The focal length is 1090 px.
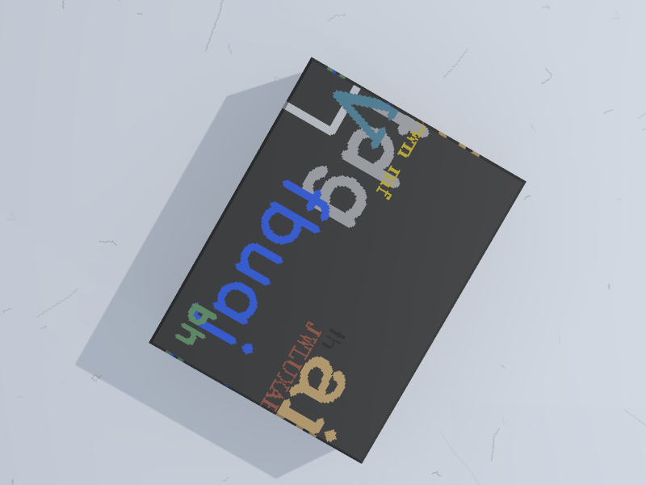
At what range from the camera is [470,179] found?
0.272 metres

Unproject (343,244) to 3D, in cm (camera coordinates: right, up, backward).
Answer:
(0.5, -0.1, -27.2)

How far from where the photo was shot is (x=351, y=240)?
272mm

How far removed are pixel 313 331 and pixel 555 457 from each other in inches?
3.28

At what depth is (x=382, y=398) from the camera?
27.4cm

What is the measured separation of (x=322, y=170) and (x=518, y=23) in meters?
0.073

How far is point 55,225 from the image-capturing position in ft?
0.988

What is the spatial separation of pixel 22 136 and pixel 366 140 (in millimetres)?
98

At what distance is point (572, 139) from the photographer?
30.0cm

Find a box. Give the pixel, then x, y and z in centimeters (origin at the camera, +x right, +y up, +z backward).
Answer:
[337, 260], at (0.4, -0.5, -27.3)

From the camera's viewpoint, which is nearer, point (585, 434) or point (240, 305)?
point (240, 305)

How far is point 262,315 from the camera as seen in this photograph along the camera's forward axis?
10.76 inches

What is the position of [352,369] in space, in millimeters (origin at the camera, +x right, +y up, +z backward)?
(7, -32, -274)

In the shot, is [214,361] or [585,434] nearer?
[214,361]

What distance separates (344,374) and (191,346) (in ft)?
0.128

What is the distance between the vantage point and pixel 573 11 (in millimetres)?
298

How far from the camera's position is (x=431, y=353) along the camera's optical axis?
0.994 ft
